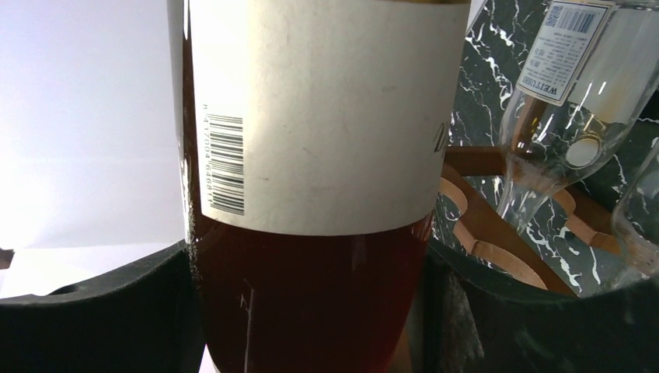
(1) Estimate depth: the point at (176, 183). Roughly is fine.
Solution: 754 millimetres
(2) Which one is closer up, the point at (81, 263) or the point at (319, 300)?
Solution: the point at (319, 300)
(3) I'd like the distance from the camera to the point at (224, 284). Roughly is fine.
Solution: 86 millimetres
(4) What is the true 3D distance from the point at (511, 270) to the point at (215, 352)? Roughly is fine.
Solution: 206 millimetres
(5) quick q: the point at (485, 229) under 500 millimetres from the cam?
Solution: yes
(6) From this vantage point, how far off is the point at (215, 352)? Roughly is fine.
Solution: 99 millimetres
